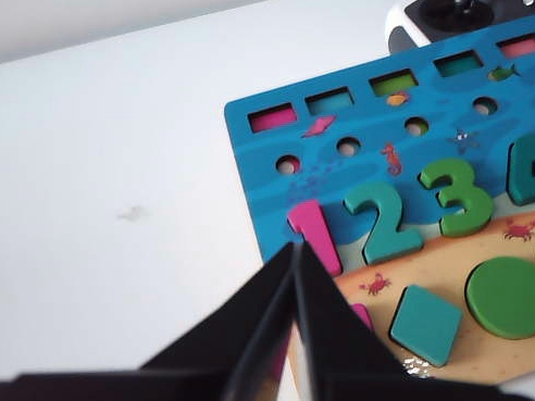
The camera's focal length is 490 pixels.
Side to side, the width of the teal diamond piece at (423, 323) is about 2.5 centimetres.
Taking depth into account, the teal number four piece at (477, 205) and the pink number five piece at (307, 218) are 8.0 centimetres apart.
